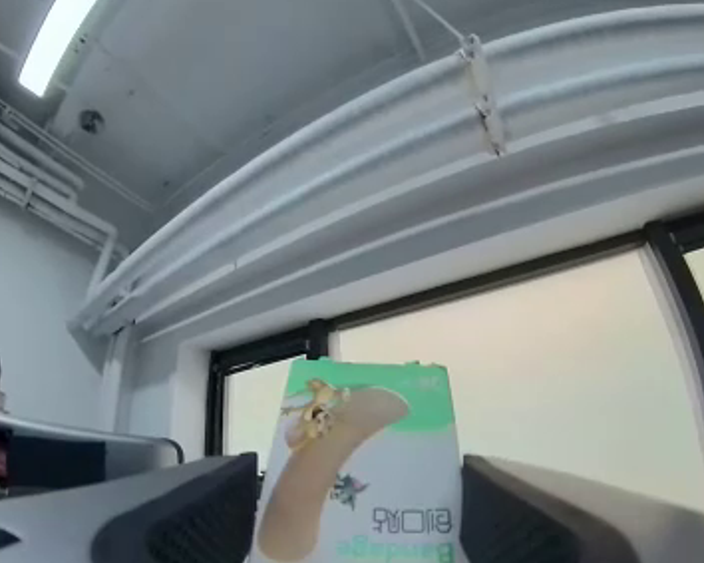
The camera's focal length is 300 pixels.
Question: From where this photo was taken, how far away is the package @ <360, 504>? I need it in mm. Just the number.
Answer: 80

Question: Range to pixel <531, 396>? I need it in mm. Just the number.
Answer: 1036

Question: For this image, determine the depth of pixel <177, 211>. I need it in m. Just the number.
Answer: 2.312

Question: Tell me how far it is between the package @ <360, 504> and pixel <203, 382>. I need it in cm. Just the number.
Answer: 215.2

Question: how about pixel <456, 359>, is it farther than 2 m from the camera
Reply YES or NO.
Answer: NO

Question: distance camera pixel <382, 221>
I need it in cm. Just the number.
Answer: 131.9

